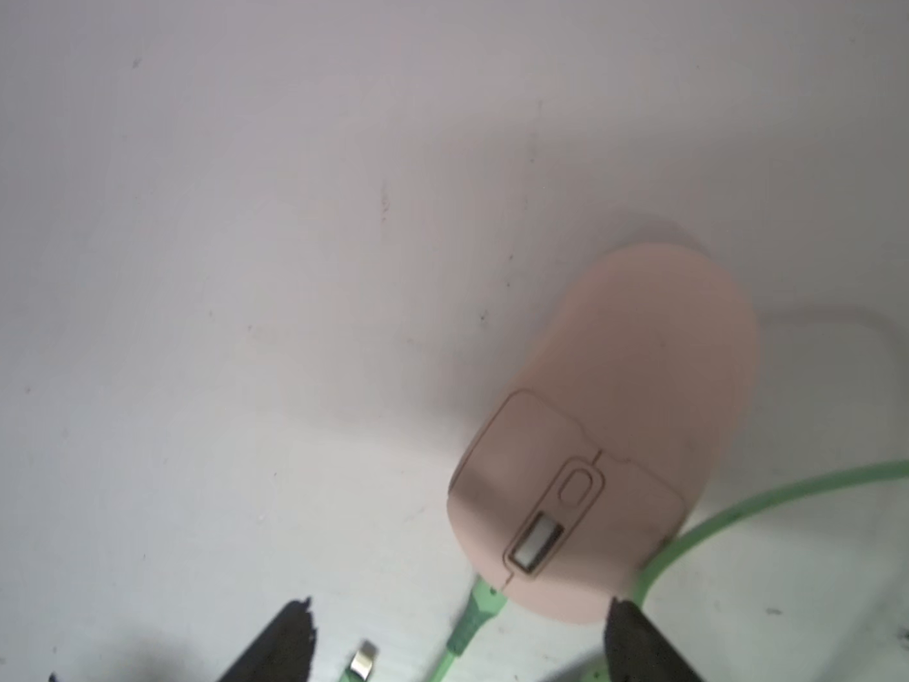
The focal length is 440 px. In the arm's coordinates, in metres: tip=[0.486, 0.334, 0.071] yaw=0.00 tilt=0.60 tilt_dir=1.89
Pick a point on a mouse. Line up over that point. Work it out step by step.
Mouse: pixel (568, 513)
Spot straight below the gripper: (482, 581)
Error right in the image ≈ 0.023 m
Error up in the image ≈ 0.020 m
Image right, in the arm's axes = (cos(yaw), sin(yaw)) = (cos(0.00), sin(0.00)) = (1.000, 0.000)
Image up, in the arm's axes = (-sin(yaw), cos(yaw)) = (0.000, 1.000)
Move = error right * image right + error up * image up = 0.023 * (1.000, 0.000) + 0.020 * (0.000, 1.000) = (0.023, 0.020) m
New position = tip + move = (0.486, 0.334) + (0.023, 0.020) = (0.509, 0.354) m
Length of the move = sqrt(0.023^2 + 0.020^2) = 0.030 m
Lined up before moving (within 0.02 m)? 0.030 >= 0.02, so no
